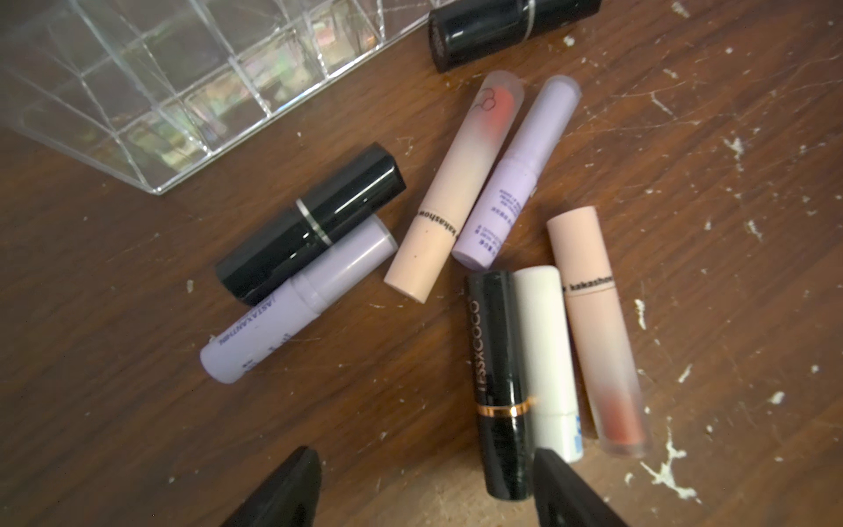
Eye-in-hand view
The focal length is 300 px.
- gripper centering move for the black gold-banded lipstick at x=499, y=387: Right 3 cm / up 1 cm.
- depth of the black gold-banded lipstick at x=499, y=387: 11 cm.
